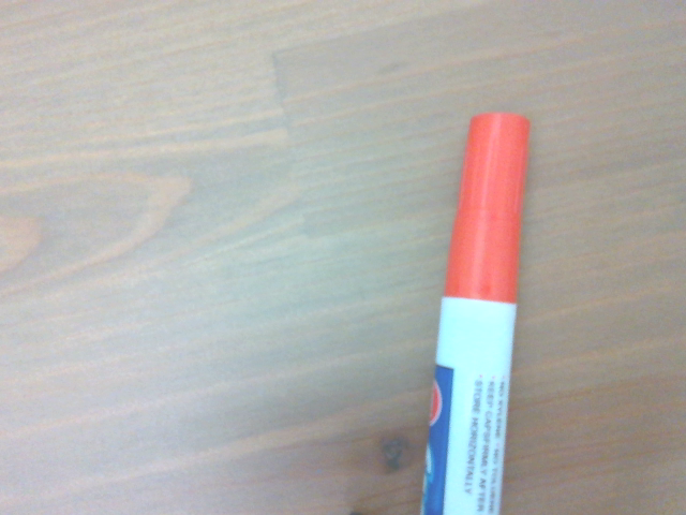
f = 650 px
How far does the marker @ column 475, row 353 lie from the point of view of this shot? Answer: 5.1in
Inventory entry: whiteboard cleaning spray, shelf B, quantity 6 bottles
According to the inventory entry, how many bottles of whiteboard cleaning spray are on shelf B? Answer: There are 6 bottles on shelf B.
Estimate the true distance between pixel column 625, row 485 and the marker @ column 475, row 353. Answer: 1.9in
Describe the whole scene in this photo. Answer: A marker with a red-orange cap and a white body lies on a wooden surface with visible grain. Its lower end runs out of the bottom of the photo, and its body carries small printed text and part of a blue label. The rest of the surface is empty.
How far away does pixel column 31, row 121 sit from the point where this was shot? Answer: 6.1in
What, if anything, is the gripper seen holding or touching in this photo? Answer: Nothing; no gripper is visible
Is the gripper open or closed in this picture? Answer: Can't tell; it's out of view
